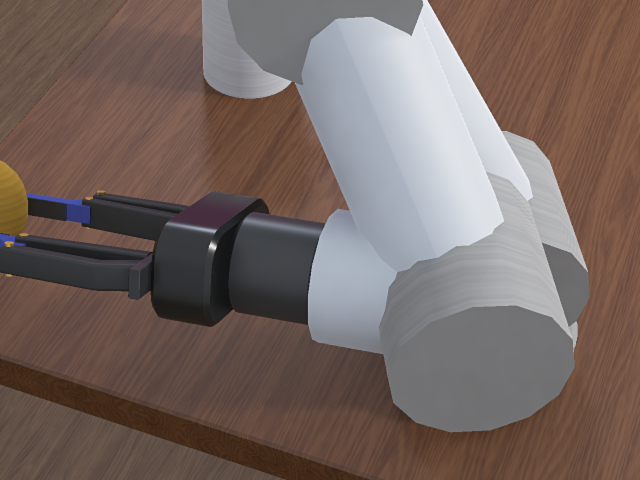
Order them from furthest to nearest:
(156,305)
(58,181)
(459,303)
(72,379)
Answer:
(58,181)
(72,379)
(156,305)
(459,303)

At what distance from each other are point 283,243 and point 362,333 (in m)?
0.060

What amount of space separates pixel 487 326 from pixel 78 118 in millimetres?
497

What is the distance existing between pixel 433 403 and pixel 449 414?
0.49 inches

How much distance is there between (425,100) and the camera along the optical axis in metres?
0.655

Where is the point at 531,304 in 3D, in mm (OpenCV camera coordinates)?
(96, 29, 638)

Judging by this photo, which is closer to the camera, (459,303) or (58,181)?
(459,303)

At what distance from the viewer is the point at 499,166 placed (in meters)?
0.754

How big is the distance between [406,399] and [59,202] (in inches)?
9.47

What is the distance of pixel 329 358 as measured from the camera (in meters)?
0.877

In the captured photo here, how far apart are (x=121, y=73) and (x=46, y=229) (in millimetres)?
183

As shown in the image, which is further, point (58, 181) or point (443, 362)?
point (58, 181)

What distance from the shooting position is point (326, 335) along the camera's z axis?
69.3 cm

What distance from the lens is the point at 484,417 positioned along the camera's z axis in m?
0.683

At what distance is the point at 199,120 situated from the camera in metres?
1.048

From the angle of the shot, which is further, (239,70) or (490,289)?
(239,70)

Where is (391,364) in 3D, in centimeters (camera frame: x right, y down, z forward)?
(3.3, 5.8, 65.1)

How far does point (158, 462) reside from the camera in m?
1.579

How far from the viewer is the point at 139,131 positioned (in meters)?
1.035

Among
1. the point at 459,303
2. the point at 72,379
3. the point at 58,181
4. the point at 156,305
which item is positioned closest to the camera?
the point at 459,303

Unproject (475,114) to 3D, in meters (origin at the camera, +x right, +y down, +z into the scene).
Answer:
(0.081, -0.066, 0.733)

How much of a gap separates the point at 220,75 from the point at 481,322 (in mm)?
481

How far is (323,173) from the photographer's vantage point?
1.008 m
